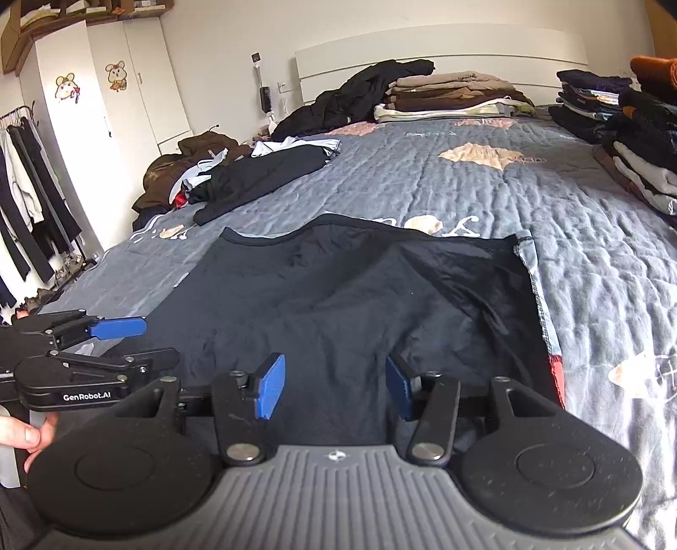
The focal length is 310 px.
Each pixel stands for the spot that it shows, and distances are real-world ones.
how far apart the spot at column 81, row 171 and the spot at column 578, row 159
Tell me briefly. It's about 7.9 ft.
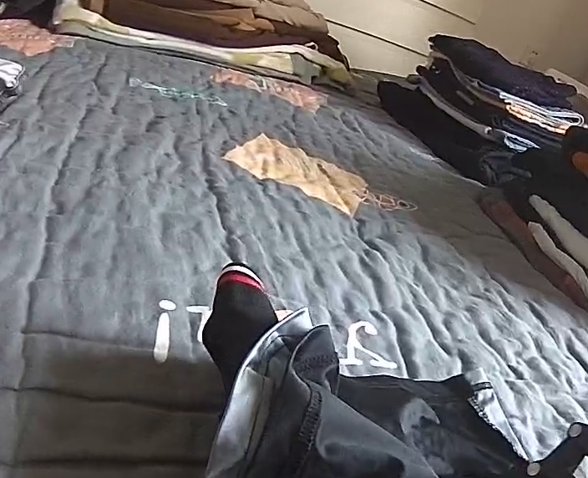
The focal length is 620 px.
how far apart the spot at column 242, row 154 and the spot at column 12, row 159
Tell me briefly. It's about 1.1 ft.
